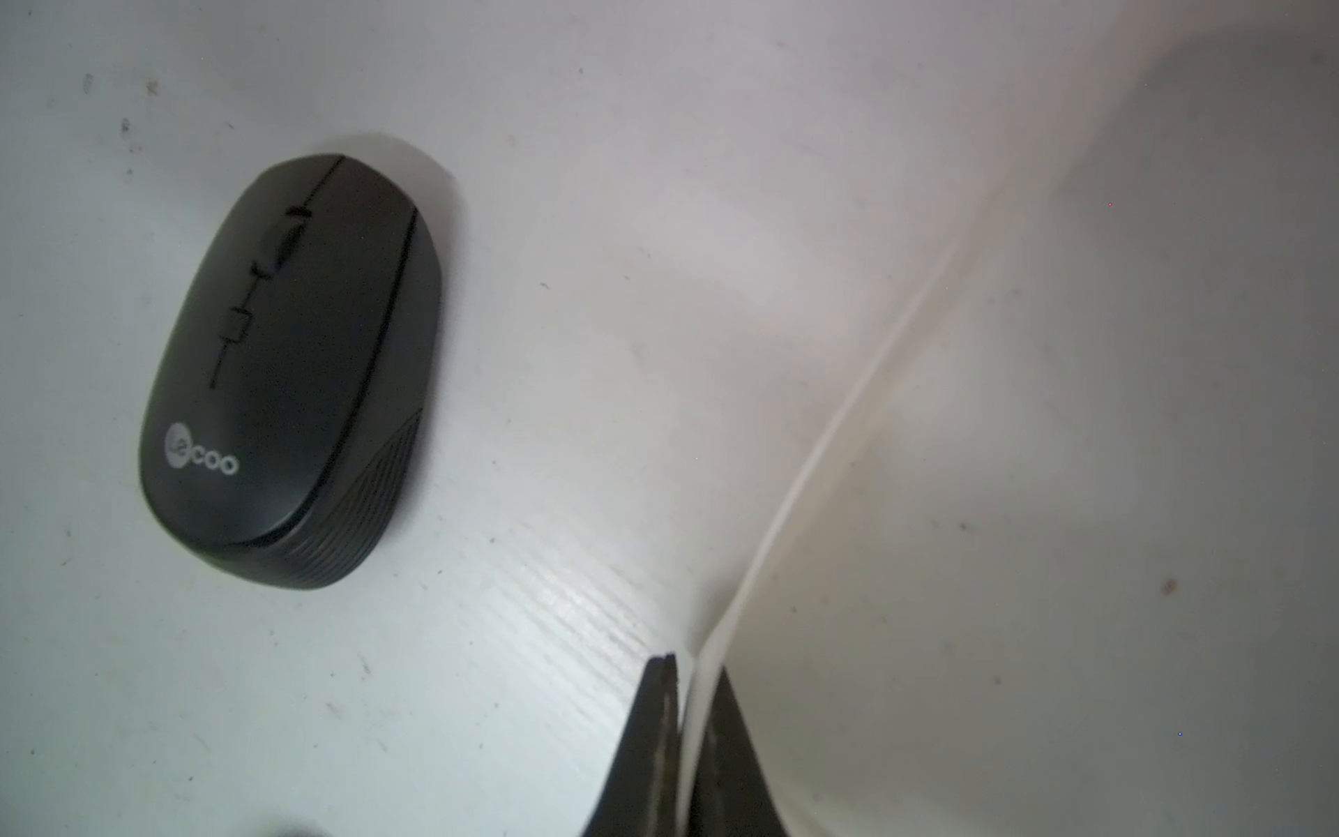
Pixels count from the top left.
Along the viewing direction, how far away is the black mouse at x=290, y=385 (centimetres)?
9.5
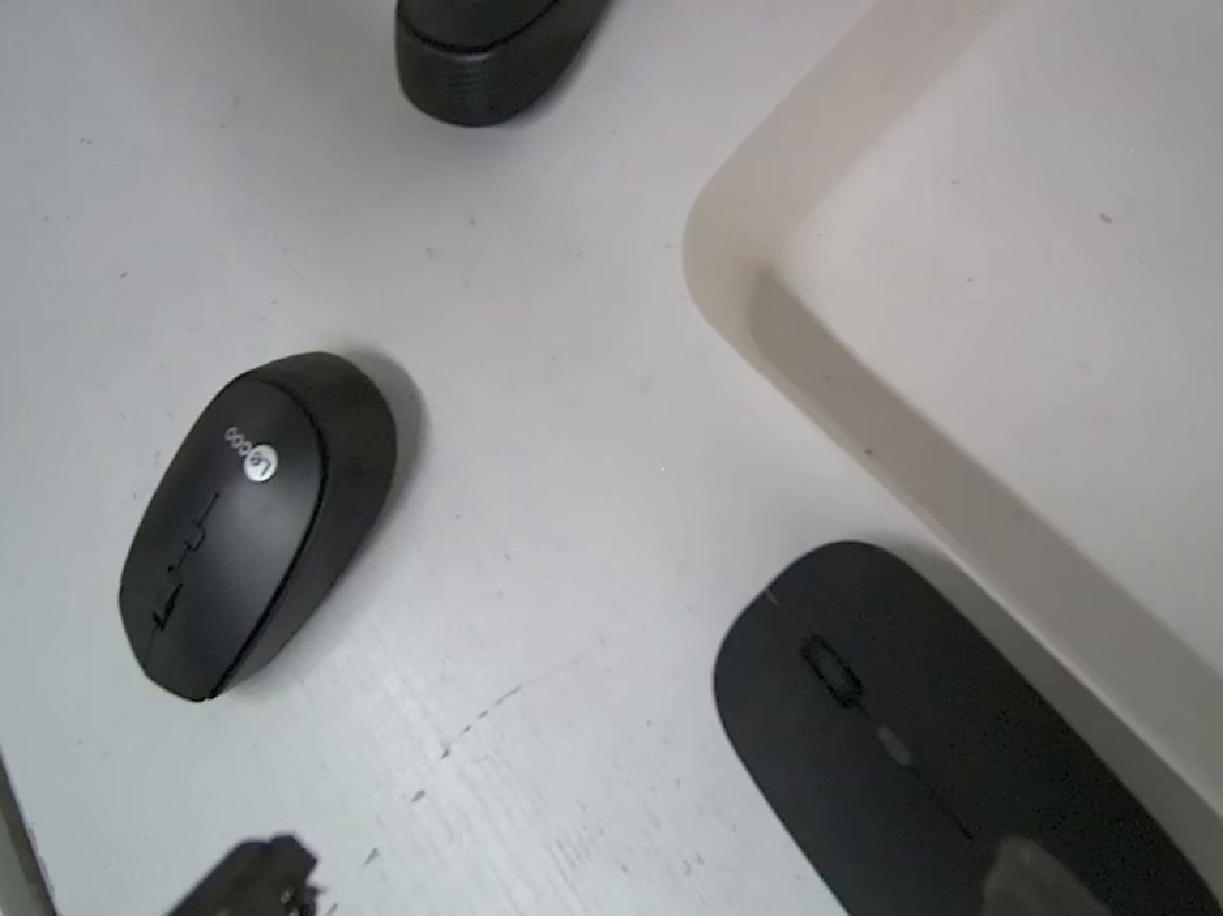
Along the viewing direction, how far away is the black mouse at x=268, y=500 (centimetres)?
23.5
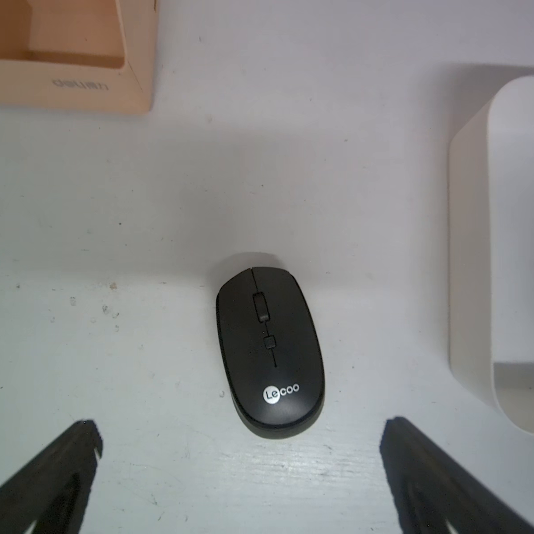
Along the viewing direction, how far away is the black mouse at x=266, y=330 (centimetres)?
17.5
